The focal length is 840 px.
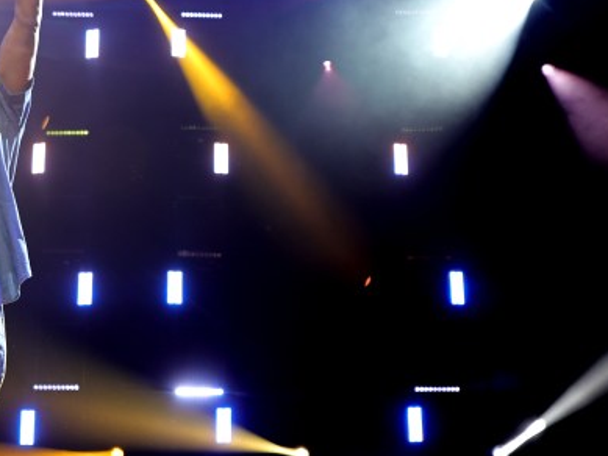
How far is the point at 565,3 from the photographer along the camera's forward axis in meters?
8.64

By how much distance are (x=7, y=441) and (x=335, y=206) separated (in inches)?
155

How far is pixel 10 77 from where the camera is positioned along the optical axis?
84.6 inches

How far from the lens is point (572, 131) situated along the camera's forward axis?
9.06m

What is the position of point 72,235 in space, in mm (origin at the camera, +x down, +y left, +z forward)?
(71, 2323, 8252)

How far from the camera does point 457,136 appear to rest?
29.5ft

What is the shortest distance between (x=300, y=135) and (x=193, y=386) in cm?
279

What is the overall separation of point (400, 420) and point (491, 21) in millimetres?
4267

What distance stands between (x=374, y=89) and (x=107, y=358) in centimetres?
391

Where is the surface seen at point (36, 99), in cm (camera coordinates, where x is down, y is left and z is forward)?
(-134, 278, 849)

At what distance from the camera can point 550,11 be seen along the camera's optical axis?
8812 mm

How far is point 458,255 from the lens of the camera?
8.70m

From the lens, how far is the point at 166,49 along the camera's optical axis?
8777 mm

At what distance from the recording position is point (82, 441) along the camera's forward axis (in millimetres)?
7844

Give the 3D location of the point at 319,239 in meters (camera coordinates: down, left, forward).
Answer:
(0.12, -0.14, 8.59)

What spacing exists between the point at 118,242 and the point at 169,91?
1.70 metres

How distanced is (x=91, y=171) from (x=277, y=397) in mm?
2942

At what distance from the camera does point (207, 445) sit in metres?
7.96
